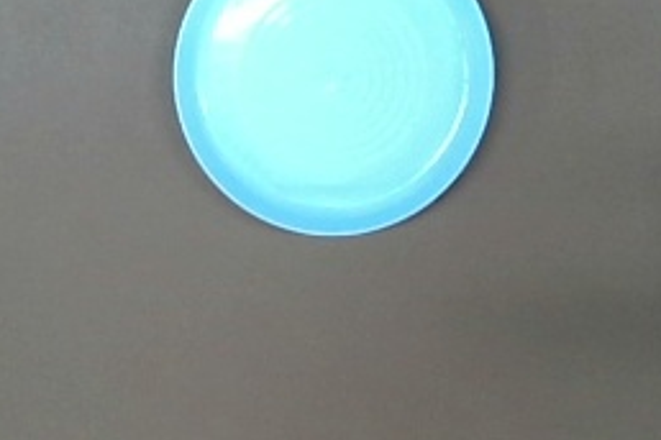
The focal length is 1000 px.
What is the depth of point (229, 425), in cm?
62.9
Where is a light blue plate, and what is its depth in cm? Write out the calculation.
Pixel: (331, 47)
Edge pixels: (175, 74), (493, 74)
Span in pixels = 493 − 175 = 318 px
Real span ≈ 18.5 cm
Depth = focal length × real span ÷ span in pixels = 1000 × 18.5 ÷ 318 = 58.2 cm
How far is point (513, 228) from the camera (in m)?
0.594
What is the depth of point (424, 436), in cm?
61.7
